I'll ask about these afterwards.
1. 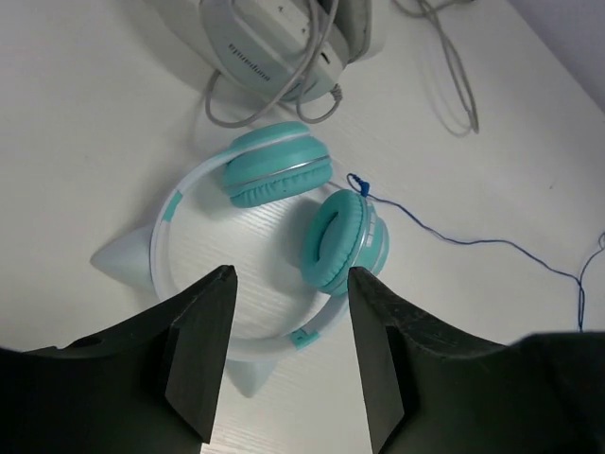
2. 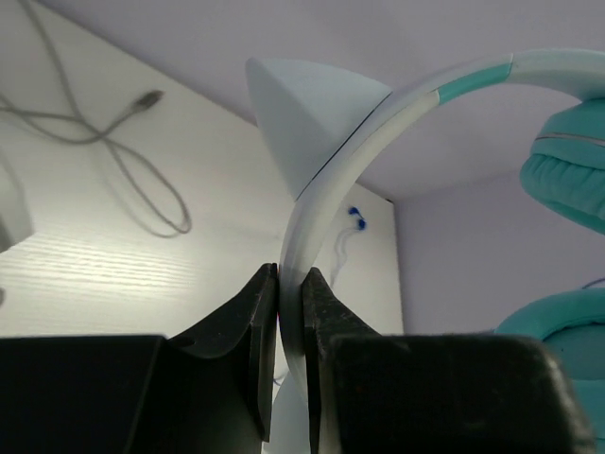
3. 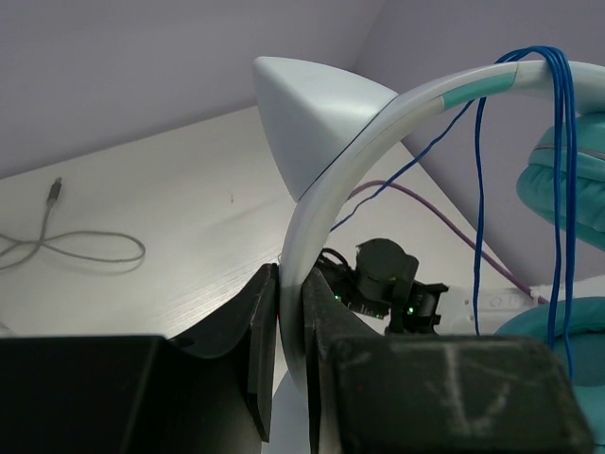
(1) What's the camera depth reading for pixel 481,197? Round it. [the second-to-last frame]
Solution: 89 centimeters.
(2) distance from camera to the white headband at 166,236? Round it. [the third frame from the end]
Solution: About 27 centimeters from the camera.
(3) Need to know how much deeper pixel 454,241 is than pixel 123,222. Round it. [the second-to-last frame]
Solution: Looks like 47 centimeters.
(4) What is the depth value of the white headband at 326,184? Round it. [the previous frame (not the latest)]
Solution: About 12 centimeters from the camera.
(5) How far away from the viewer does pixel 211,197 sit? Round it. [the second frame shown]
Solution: Roughly 55 centimeters.
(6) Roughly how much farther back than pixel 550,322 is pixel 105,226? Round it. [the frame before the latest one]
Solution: My estimate is 25 centimeters.
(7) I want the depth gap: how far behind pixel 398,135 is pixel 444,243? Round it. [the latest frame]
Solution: About 68 centimeters.
